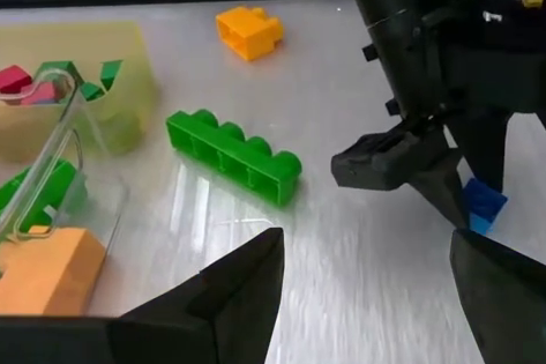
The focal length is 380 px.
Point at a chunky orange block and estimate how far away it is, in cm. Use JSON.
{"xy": [252, 30], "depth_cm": 42.2}
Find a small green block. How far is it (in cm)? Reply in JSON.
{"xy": [267, 172], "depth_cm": 29.0}
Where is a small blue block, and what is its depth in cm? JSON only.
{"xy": [485, 200], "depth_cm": 28.7}
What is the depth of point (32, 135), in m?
0.317
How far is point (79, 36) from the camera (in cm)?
37.3
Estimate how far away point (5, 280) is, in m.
0.236
